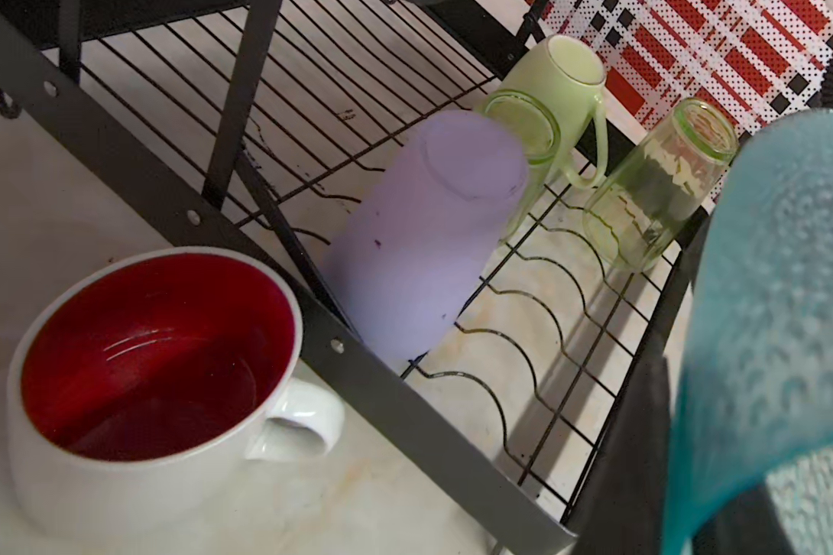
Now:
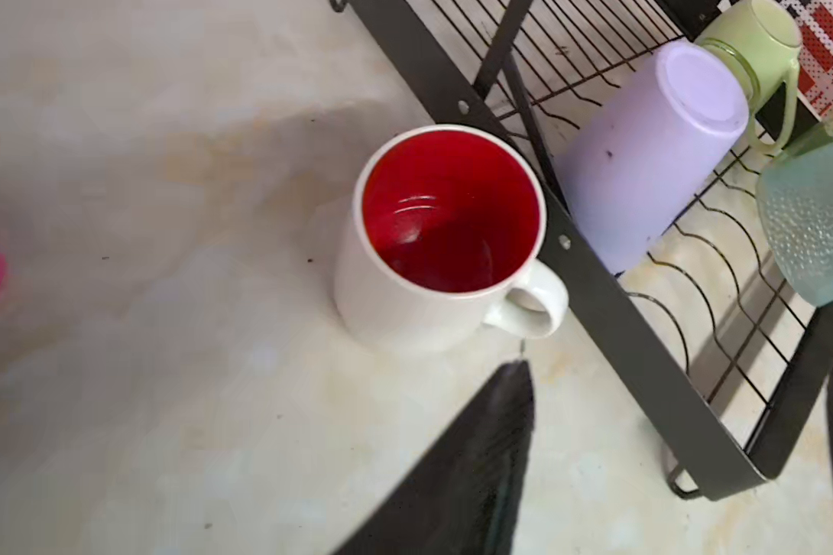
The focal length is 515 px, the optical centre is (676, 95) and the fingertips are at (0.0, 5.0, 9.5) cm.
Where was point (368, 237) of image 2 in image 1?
[34, 425]
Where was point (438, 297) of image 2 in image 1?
[156, 465]
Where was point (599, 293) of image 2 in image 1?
[383, 394]
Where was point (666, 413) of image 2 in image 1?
[476, 502]
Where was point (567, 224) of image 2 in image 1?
[336, 327]
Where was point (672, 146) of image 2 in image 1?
[448, 227]
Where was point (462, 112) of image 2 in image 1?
[193, 223]
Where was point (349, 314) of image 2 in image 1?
[38, 512]
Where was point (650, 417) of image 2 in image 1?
[462, 505]
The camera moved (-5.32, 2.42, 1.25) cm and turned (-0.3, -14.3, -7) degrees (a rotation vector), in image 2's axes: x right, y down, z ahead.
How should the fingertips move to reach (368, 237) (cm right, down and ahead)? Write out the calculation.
In image 1: (34, 425)
Lens distortion: small
Without the rotation = (34, 425) rotated by (0.3, 14.3, 7) degrees = (265, 293)
Disparity in x = 265 - 368 = -103 px
Pixels from centre = 265 - 676 = -411 px
Depth = (focal length * move right - pixels from centre * move ahead) / disparity = (515 * (-5.32) - (-411) * 1.25) / (-103) = (-2739.8 - (-513.75)) / (-103) = -2226.05 / (-103) = 21.6 cm
Right of the camera: about -12.9 cm
Down from the camera: about 5.6 cm
Offset = (right, down, depth) - fingertips = (-12.9, 5.6, 21.6) - (0.0, 5.0, 9.5) = (-12.9, 0.6, 12.1) cm
Between the fingers? no
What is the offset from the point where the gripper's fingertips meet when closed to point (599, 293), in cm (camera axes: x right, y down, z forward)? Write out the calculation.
In image 1: (383, 394)
Lens distortion: small
Without the rotation = (383, 394) rotated by (0.3, 14.3, 7) degrees = (506, 333)
Disparity in x = 506 - 599 = -93 px
Pixels from centre = 506 - 676 = -170 px
Depth = (focal length * move right - pixels from centre * move ahead) / disparity = (515 * (-5.32) - (-170) * 1.25) / (-93) = (-2739.8 - (-212.5)) / (-93) = -2527.3 / (-93) = 27.2 cm
Right of the camera: about -4.1 cm
Down from the camera: about 9.8 cm
Offset = (right, down, depth) - fingertips = (-4.1, 9.8, 27.2) - (0.0, 5.0, 9.5) = (-4.1, 4.8, 17.7) cm
Between the fingers? no
